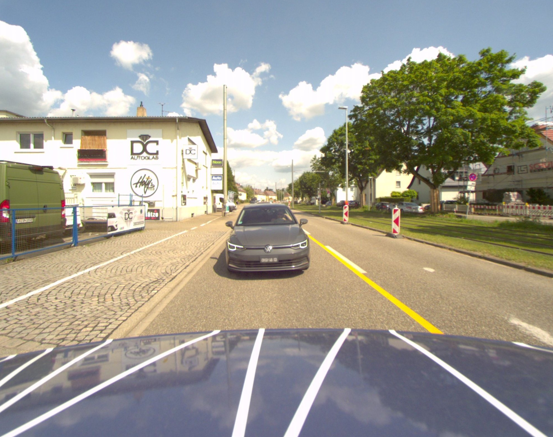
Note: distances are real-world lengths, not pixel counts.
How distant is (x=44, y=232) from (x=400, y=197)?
46690mm

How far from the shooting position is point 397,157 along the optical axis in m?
24.5

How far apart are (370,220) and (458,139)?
905 cm

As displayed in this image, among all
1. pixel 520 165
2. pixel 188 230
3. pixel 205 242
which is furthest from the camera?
pixel 520 165

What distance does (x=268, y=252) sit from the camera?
15.8ft

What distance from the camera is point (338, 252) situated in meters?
7.82

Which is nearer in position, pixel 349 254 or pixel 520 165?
pixel 349 254

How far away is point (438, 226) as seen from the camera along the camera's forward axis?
53.1 feet

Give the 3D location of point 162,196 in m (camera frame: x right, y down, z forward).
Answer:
(-8.11, -1.60, 17.36)

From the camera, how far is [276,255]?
4730mm

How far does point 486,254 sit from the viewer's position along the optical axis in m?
7.85

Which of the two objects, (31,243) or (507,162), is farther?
(507,162)

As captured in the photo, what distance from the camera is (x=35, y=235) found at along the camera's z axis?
7.27 m

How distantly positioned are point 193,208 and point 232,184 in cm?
5215

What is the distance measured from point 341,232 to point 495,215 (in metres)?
23.0

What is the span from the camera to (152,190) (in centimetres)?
1730

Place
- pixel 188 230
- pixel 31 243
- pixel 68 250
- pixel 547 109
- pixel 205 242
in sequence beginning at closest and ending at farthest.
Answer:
pixel 31 243
pixel 68 250
pixel 205 242
pixel 188 230
pixel 547 109

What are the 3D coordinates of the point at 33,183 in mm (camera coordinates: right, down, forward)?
(-7272, -1044, 7102)

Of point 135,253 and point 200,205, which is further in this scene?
point 200,205

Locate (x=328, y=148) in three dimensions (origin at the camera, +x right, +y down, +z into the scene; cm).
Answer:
(804, -1116, 4011)

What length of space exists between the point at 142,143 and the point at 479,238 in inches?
780

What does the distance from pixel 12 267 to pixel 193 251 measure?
4.34 metres

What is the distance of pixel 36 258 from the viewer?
6.80 metres
